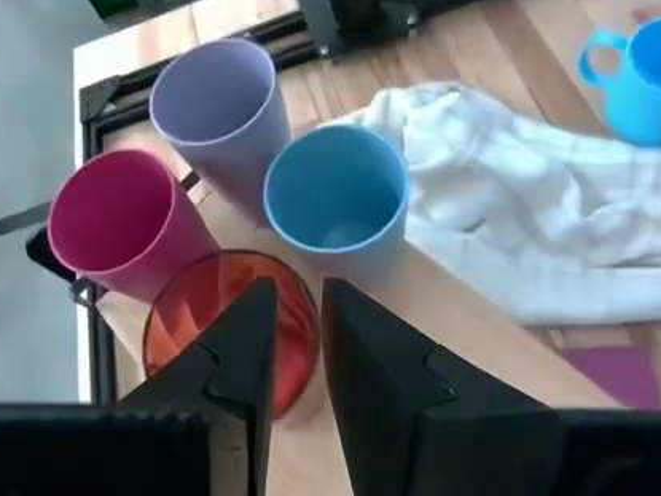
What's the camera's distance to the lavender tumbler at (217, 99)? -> 32.6 cm.
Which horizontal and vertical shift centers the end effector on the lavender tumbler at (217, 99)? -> You'd go 3.8 cm left and 1.1 cm up.
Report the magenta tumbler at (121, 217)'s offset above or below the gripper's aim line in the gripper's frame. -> For the arm to point straight at the magenta tumbler at (121, 217), its up/down shift in the end effector's frame is 5.7 cm down.
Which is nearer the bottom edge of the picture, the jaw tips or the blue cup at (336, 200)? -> The jaw tips are nearer the bottom of the picture than the blue cup at (336, 200).
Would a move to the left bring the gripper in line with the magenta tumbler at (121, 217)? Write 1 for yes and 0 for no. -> 1
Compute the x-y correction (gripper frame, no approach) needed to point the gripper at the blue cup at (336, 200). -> To line the gripper up with the blue cup at (336, 200) in its own frame, it should move 4.0 cm right and 5.3 cm down.
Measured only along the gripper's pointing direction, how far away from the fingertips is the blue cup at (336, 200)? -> 22.7 cm more.
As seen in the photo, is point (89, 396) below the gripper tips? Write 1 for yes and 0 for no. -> 1.
